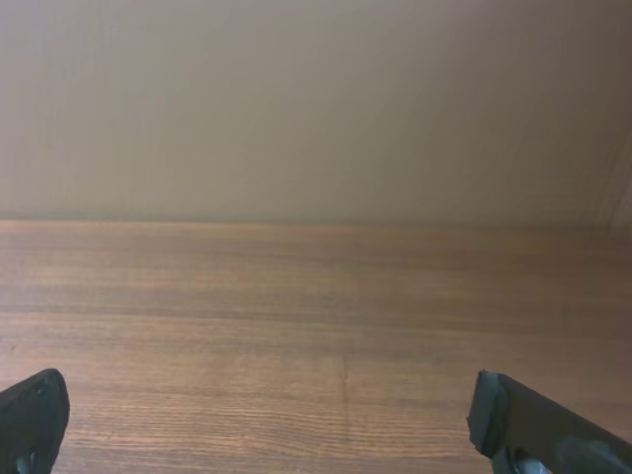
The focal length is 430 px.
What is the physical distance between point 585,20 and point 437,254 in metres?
0.329

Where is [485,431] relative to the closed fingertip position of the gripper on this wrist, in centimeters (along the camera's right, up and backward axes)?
(4.6, -0.8, -0.2)

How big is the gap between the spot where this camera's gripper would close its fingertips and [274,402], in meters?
0.251

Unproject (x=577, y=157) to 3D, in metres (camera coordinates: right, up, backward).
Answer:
(0.357, 0.110, -0.618)

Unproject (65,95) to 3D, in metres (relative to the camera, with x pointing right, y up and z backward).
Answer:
(-0.330, 0.187, -0.530)

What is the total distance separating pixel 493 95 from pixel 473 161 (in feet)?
0.290

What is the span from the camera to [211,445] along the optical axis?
28.8 cm

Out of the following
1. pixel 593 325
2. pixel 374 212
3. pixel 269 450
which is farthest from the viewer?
pixel 374 212

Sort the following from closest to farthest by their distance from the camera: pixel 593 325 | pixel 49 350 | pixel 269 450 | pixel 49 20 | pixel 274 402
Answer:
1. pixel 269 450
2. pixel 274 402
3. pixel 49 350
4. pixel 593 325
5. pixel 49 20

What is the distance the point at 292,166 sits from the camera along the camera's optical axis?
59.8 centimetres

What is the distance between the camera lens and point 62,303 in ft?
1.379

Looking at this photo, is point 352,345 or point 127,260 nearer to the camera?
point 352,345

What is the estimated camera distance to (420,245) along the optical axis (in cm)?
58.4

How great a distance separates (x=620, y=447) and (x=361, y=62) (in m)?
0.537

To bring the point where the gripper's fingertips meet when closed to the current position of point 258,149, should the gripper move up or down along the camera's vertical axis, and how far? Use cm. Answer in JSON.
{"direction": "up", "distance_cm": 15.5}

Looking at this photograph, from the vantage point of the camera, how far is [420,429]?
31.5cm

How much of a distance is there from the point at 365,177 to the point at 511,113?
20.5 centimetres

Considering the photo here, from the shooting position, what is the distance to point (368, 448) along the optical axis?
0.976 ft

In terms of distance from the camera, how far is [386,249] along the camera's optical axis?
57.1 cm

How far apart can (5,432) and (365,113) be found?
0.553 m

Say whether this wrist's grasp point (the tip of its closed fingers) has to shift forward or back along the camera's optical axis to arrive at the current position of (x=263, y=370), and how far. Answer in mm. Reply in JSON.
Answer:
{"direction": "forward", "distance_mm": 262}

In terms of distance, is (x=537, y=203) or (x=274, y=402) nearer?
(x=274, y=402)

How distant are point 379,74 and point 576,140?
0.285 m

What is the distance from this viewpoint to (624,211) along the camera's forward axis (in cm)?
66.1

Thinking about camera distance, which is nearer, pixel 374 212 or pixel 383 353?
pixel 383 353

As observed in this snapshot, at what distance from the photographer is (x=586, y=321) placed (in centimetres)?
45.0

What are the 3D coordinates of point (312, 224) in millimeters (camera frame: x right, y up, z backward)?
(-6, 18, -631)
